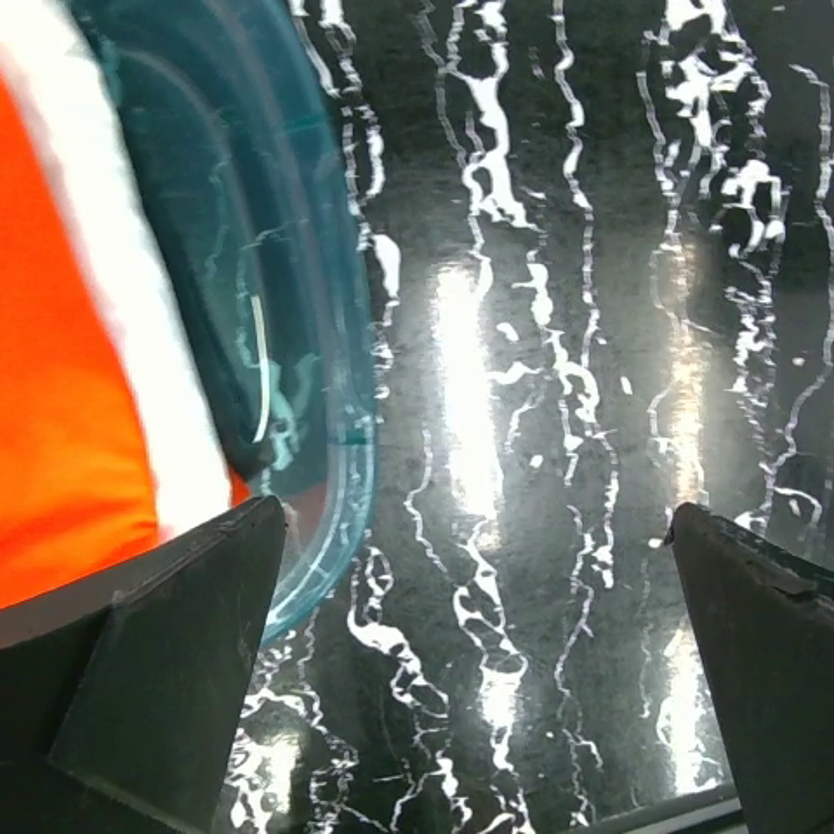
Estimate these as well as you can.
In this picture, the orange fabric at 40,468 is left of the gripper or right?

The orange fabric at 40,468? left.

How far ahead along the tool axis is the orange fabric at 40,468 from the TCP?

That'd be 0.052 metres.

